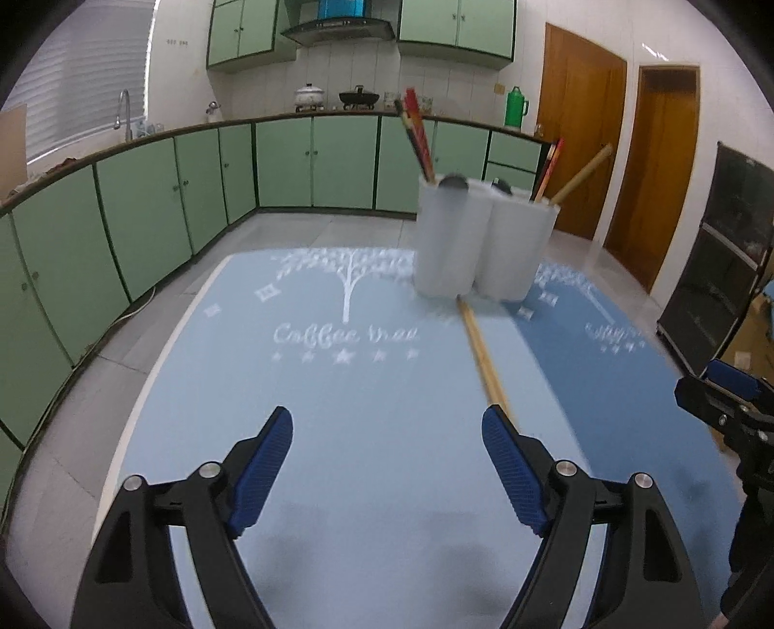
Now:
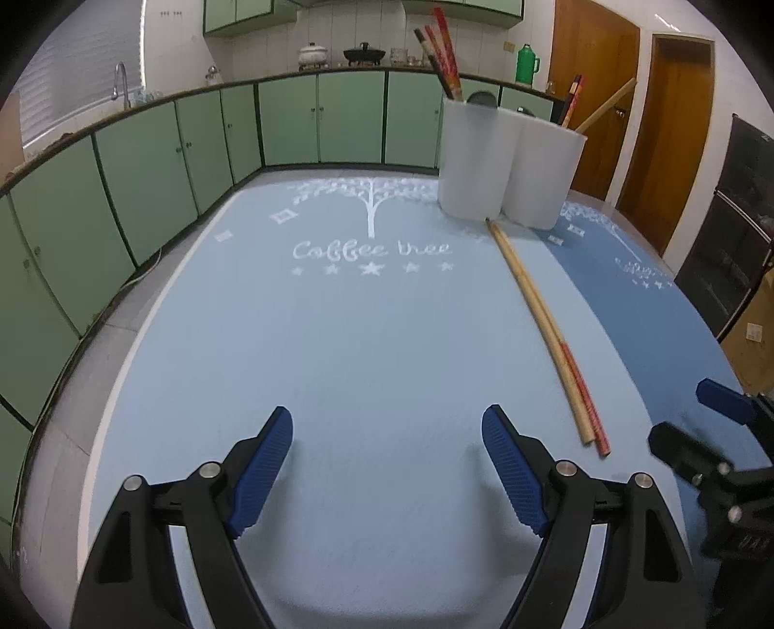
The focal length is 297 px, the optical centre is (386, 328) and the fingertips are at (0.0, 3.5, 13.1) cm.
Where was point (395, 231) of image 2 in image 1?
[369, 314]
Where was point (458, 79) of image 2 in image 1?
[431, 161]
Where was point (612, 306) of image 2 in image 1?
[574, 381]
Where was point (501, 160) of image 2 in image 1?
[472, 240]
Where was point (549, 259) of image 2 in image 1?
[515, 338]
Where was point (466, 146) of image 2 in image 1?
[438, 229]
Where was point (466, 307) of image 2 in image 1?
[425, 396]
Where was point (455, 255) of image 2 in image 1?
[422, 341]
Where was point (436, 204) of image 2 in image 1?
[410, 281]
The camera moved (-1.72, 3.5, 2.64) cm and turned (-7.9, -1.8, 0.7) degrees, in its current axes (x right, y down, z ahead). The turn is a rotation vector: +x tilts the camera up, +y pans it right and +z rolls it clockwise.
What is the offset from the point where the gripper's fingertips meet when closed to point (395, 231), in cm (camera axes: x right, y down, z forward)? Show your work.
Same point in image 1: (369, 314)
Lens distortion: too large to triangulate
Depth by eye ~ 25.9 cm
Right of the camera ~ 0.8 cm
Down from the camera ~ -8.8 cm
Offset = (right, down, depth) - fingertips = (0.8, -8.8, 25.9) - (0.0, 3.5, 13.1) = (0.8, -12.3, 12.8) cm
Would closing now pinch that exact spot? no
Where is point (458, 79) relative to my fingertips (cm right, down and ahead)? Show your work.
Same point in image 1: (431, 161)
Lens distortion: too large to triangulate
Depth by eye ~ 18.4 cm
Right of the camera ~ 6.2 cm
Down from the camera ~ -21.7 cm
Offset = (right, down, depth) - fingertips = (6.2, -21.7, 18.4) - (0.0, 3.5, 13.1) = (6.2, -25.2, 5.3) cm
Would closing now pinch that exact spot? no
